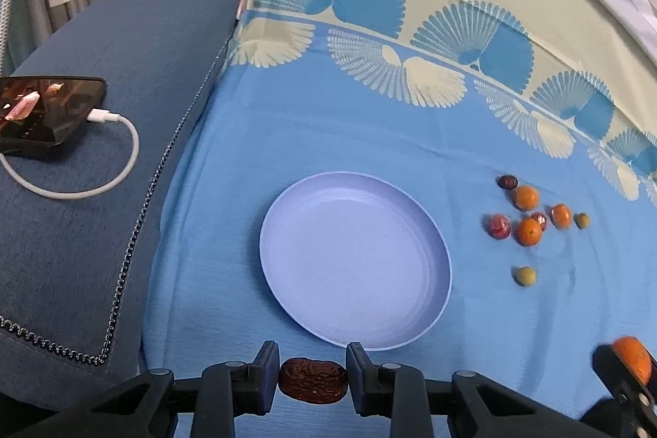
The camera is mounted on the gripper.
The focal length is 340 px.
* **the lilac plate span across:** 19.8 centimeters
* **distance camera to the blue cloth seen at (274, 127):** 41.8 centimeters
